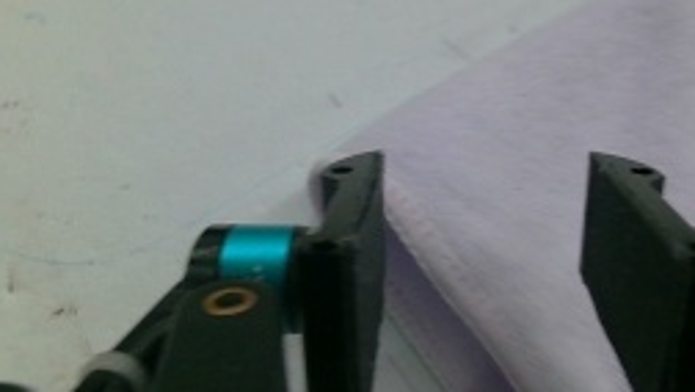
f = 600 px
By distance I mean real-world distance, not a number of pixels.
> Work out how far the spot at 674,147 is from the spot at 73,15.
7.2 inches
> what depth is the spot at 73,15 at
7.6 inches
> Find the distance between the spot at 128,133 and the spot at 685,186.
5.9 inches
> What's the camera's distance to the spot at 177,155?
6.4 inches
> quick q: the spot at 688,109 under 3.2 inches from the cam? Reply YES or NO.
NO
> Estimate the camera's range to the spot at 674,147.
6.3 inches
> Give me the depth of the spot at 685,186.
6.0 inches
